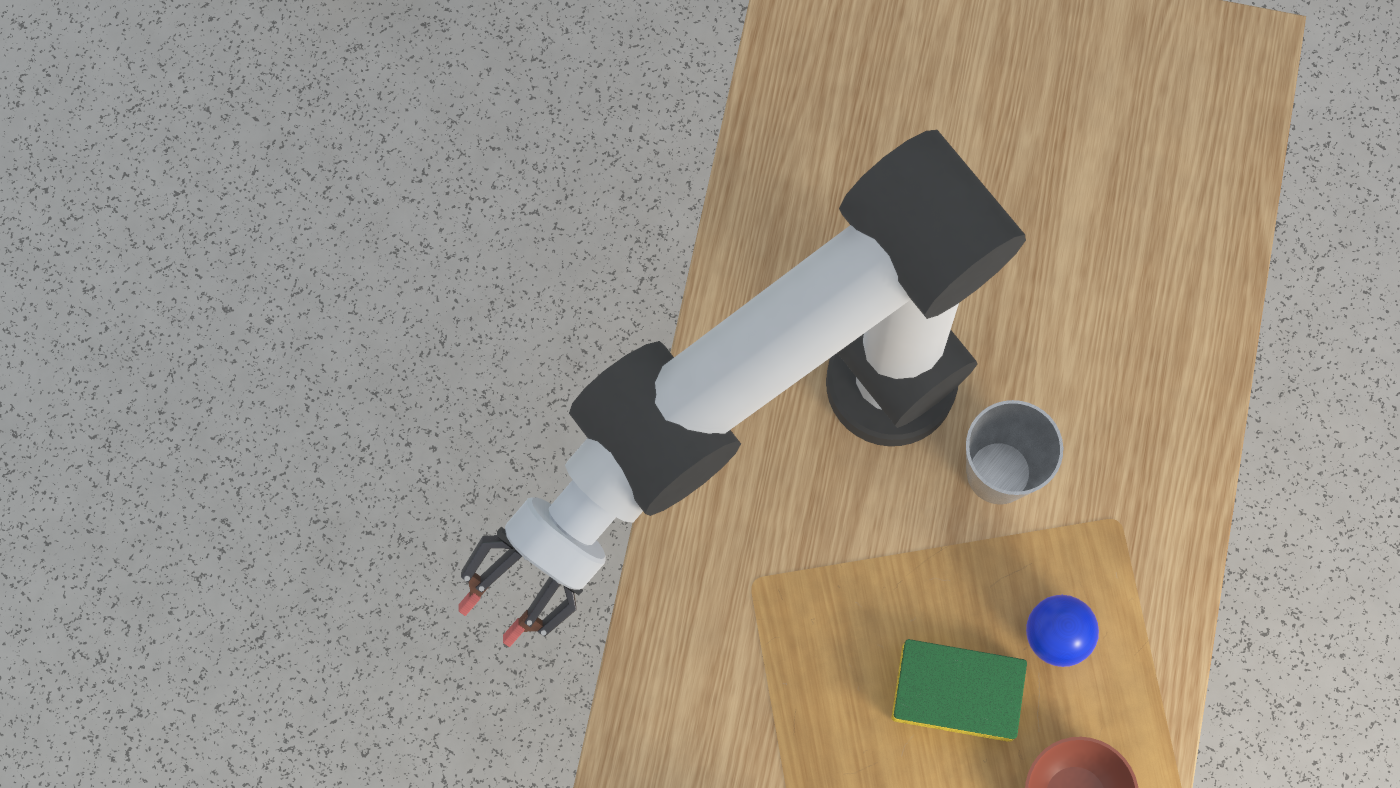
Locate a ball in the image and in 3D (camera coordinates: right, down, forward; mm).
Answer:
(1062, 630), at (332, 217, 1905)

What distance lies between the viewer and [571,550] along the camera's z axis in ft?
5.53

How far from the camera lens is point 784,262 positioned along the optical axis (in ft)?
6.79

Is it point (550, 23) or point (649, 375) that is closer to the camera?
point (649, 375)

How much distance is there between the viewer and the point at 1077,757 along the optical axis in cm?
193.0

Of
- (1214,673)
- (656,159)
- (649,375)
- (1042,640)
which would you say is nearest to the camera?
(649,375)

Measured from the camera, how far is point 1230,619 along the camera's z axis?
2606 mm

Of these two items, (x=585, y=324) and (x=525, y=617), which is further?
(x=585, y=324)

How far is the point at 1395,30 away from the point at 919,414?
1.25 metres

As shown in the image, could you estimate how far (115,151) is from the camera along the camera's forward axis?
2.77m

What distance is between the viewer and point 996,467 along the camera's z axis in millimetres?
2009

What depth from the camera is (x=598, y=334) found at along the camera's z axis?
2.71m

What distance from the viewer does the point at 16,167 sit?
9.081 feet

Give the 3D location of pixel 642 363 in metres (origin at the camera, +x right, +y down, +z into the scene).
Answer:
(-0.046, -0.024, 1.658)

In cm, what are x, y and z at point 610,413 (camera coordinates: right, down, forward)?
(-7.1, 1.5, 165.1)

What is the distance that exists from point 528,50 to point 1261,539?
1159mm

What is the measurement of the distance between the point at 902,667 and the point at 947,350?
0.986ft

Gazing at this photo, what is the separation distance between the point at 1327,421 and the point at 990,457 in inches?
33.25
